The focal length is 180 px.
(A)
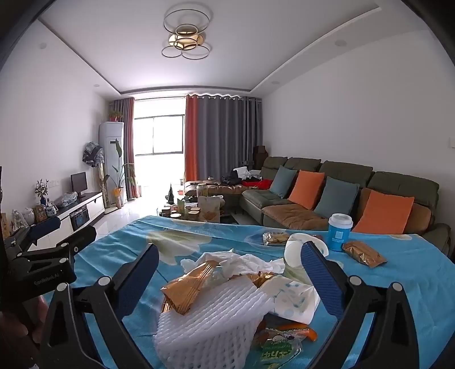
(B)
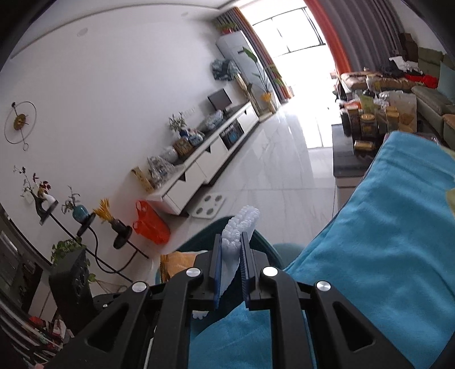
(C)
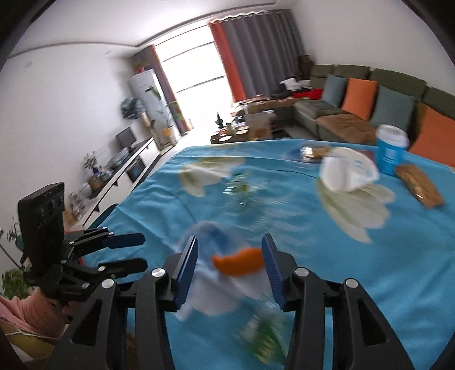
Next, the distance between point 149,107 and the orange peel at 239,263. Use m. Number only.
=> 3.54
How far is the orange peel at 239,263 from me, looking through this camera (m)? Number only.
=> 0.17
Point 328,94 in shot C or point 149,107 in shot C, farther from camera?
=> point 149,107 in shot C
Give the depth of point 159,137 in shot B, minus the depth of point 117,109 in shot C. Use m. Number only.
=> -0.59
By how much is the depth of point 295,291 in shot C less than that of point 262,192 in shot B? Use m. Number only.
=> 1.31
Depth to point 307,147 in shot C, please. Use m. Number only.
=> 0.32
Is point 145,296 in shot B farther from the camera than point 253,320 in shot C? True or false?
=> false
